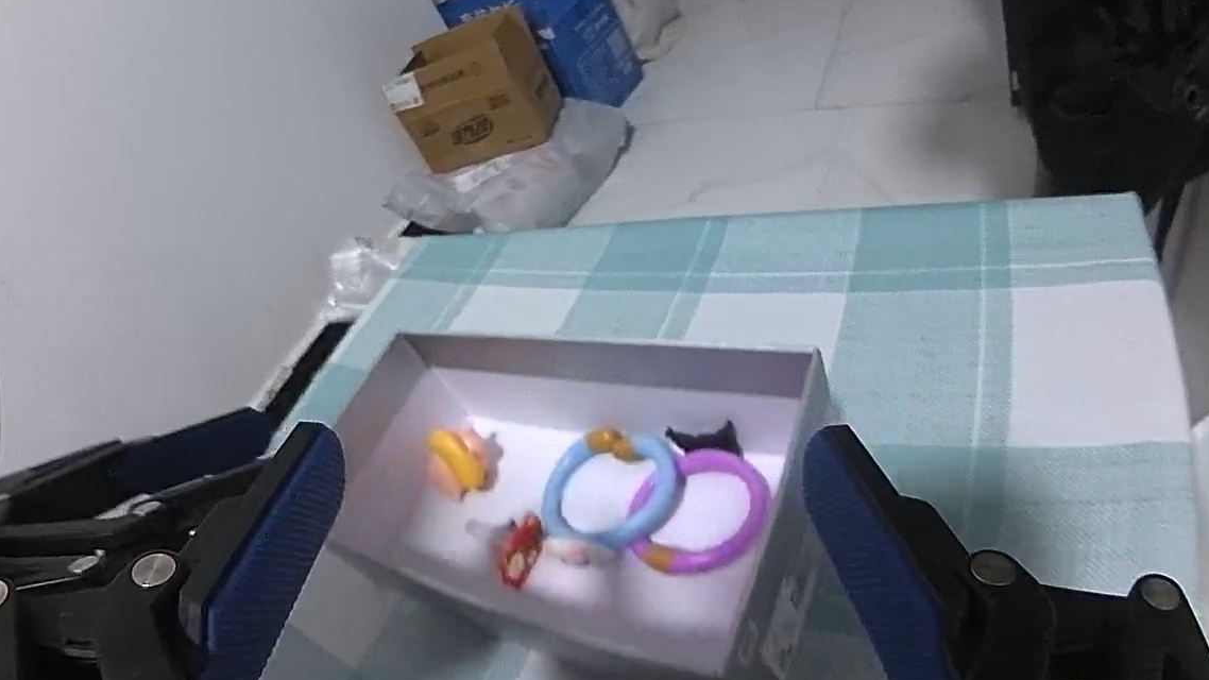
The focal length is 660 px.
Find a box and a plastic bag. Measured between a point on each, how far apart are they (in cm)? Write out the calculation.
Box: pixel (478, 96), depth ~ 114.5 cm
Plastic bag: pixel (537, 187), depth ~ 113.2 cm
Gap across the image ~ 19.9 cm
Depth gap = 114.5 - 113.2 = 1.3 cm
Total distance = sqrt(gap across the image**2 + depth gap**2) = sqrt(19.9**2 + 1.3**2) = 19.9 cm
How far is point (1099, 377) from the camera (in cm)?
17.5
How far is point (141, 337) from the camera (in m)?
0.862
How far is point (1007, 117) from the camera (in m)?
0.894
